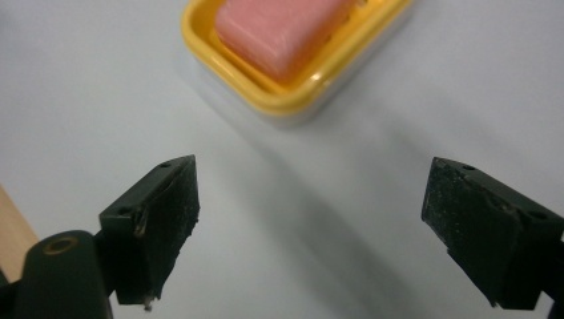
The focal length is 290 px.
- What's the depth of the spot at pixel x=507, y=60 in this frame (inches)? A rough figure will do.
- Looks like 7 in.
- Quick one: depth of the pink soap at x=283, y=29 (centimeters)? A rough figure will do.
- 15 cm, roughly.
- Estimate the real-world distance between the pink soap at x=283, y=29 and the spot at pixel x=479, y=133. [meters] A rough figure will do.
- Somewhere around 0.12 m.
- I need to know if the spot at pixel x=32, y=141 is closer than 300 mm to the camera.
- yep
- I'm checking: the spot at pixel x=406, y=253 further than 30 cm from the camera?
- nope
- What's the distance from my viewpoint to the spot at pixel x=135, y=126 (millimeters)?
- It's about 190 mm away.
